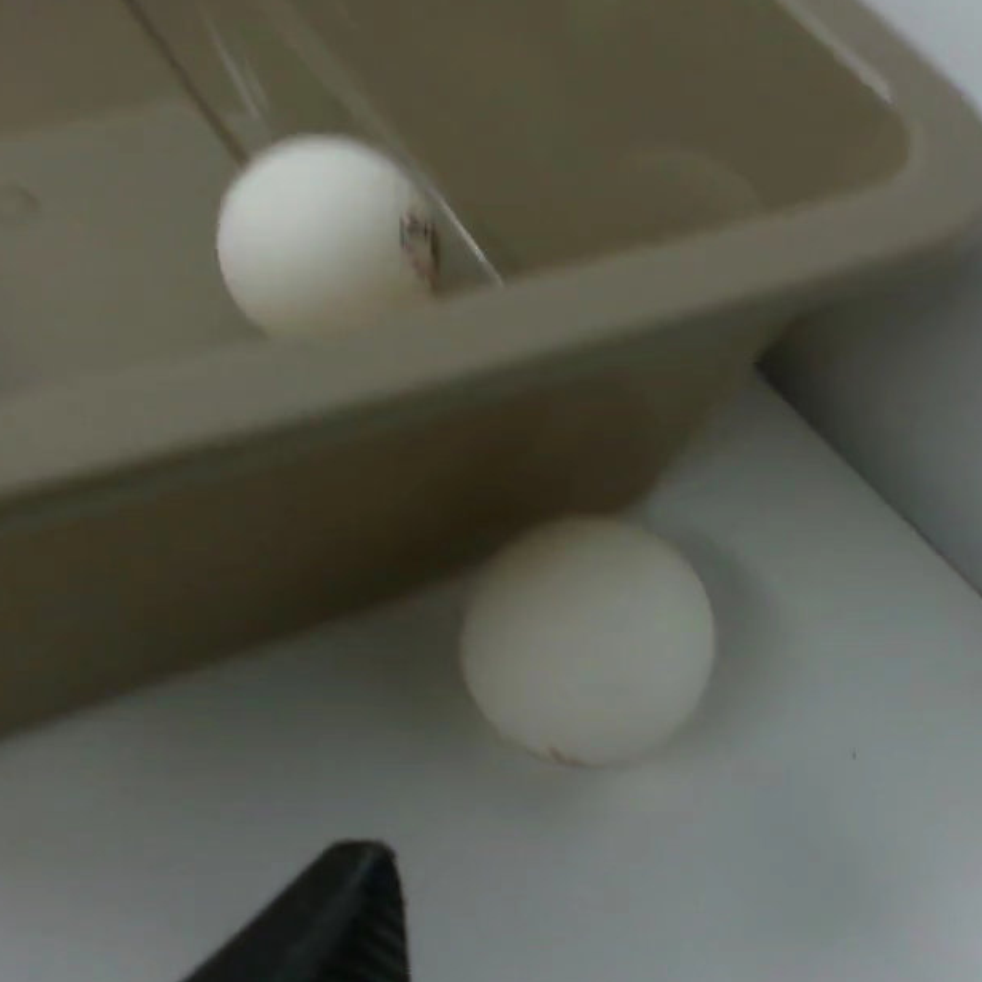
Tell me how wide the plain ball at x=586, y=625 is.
Best guess: 40 millimeters.
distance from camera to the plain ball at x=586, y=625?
Roughly 222 millimeters.
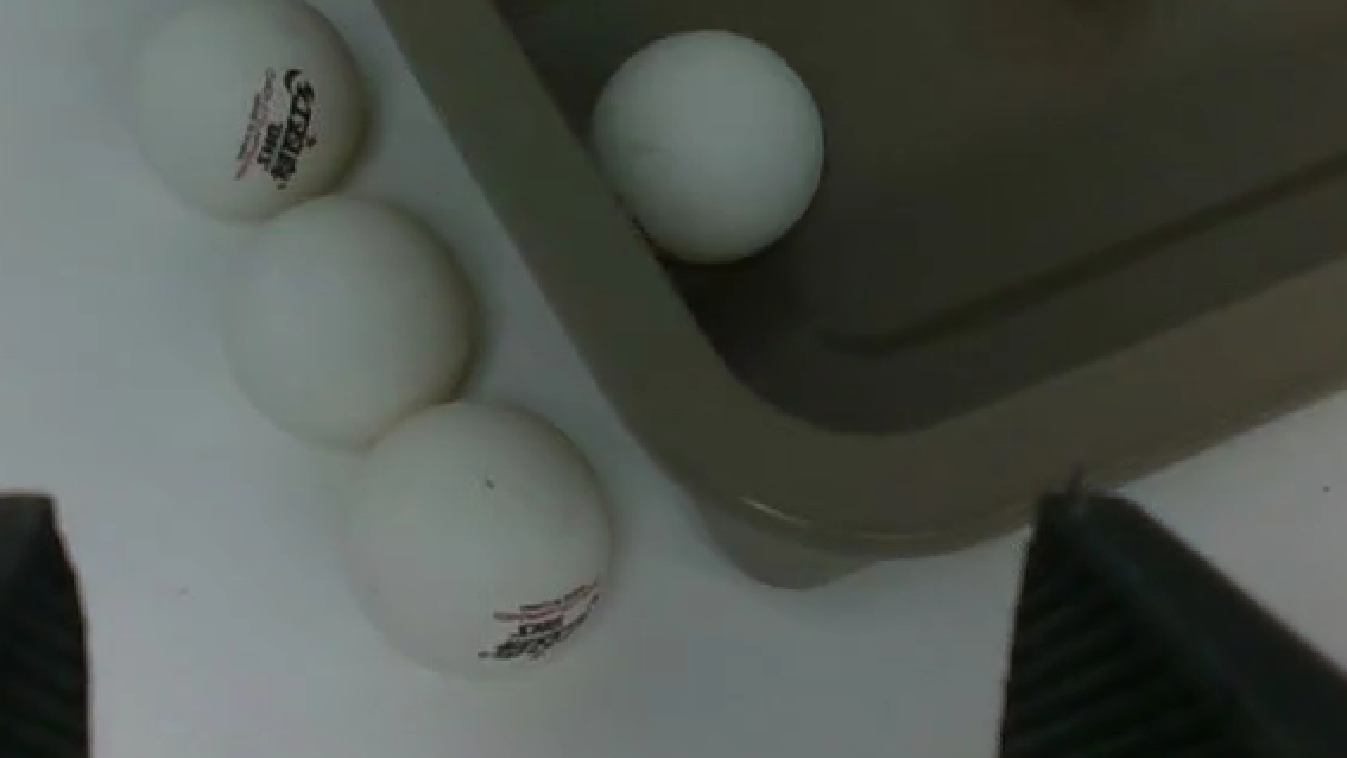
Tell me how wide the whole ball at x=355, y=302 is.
Best guess: 38 millimeters.
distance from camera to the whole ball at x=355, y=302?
Roughly 324 millimeters.
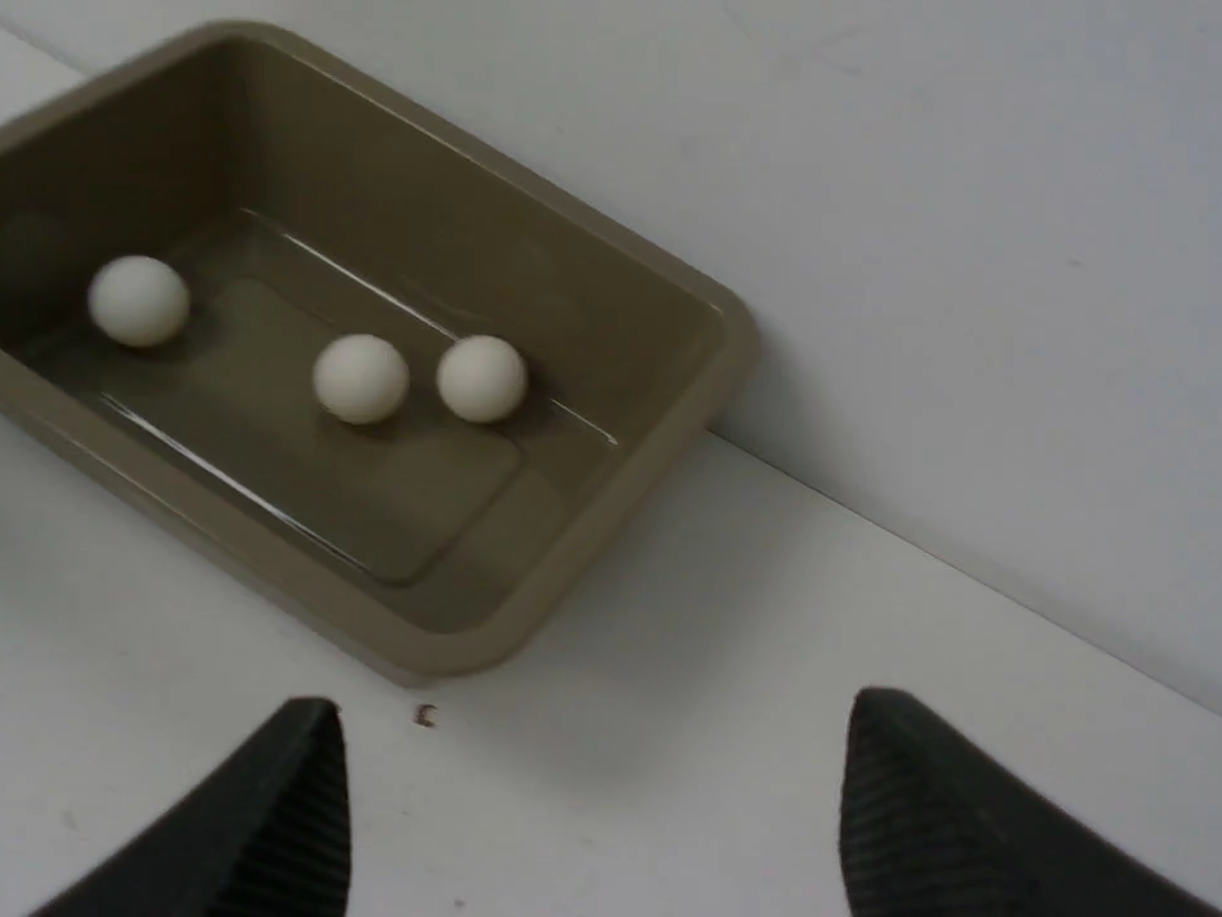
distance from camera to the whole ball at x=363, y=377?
Roughly 499 millimeters.
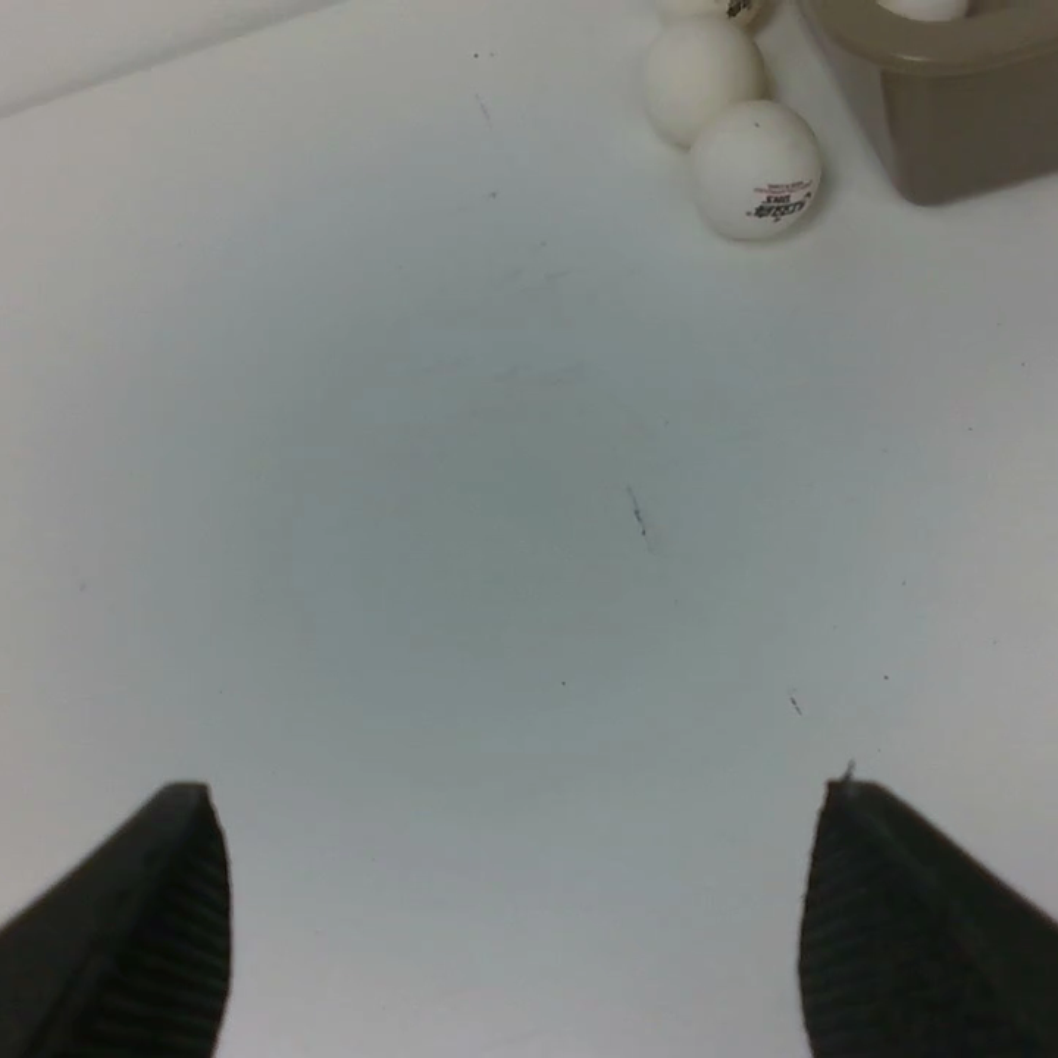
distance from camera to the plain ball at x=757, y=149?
Roughly 394 millimeters.
